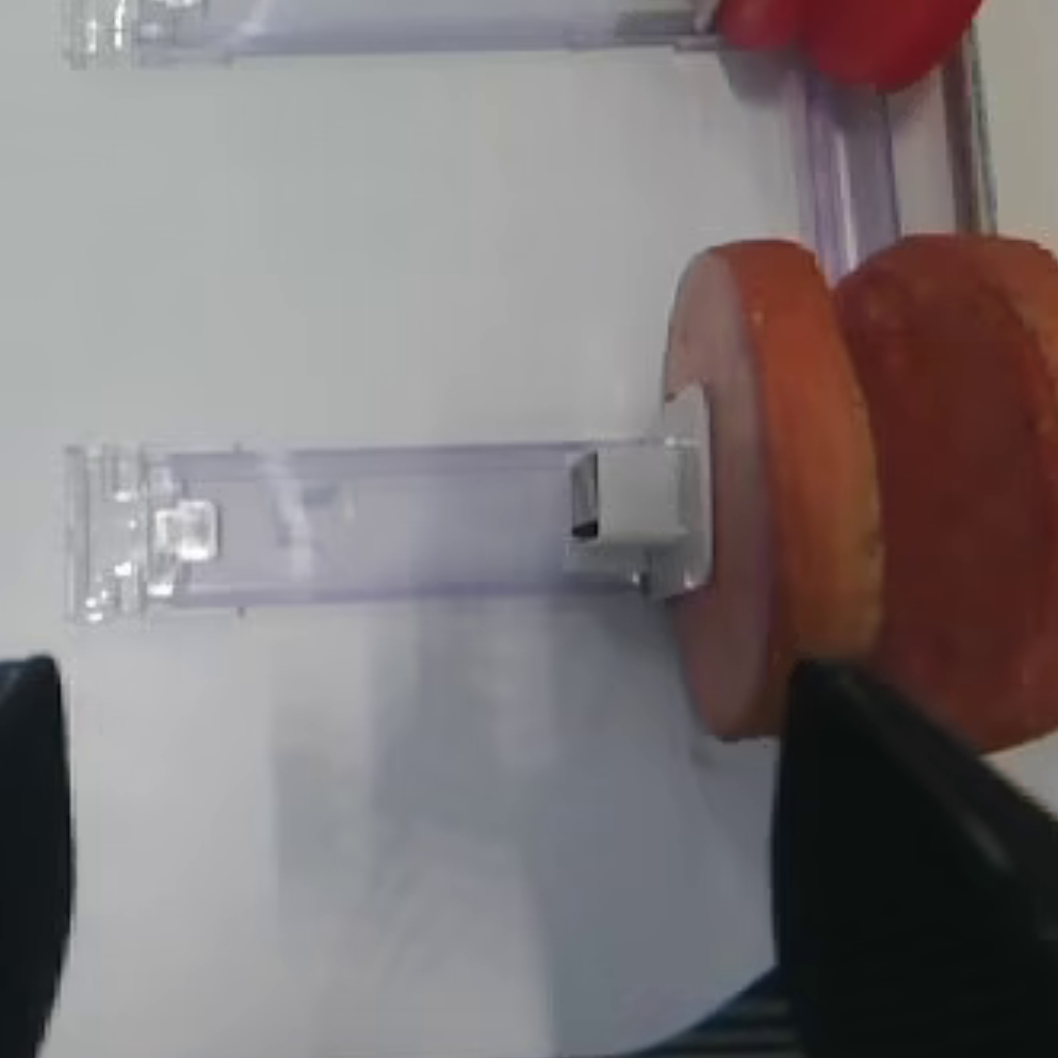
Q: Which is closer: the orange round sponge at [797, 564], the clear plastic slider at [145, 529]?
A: orange round sponge
